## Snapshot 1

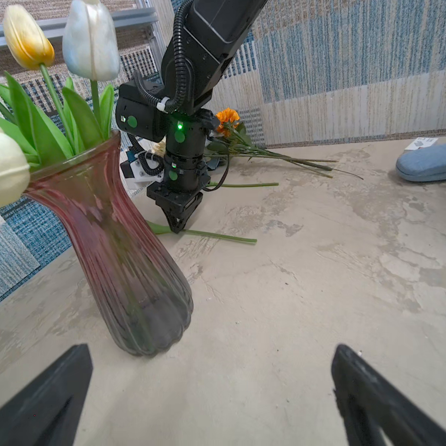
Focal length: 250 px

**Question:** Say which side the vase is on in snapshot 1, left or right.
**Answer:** left

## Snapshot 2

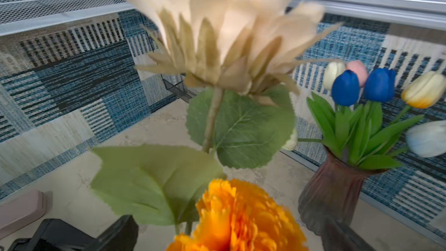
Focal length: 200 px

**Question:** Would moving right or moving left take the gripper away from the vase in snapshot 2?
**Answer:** left

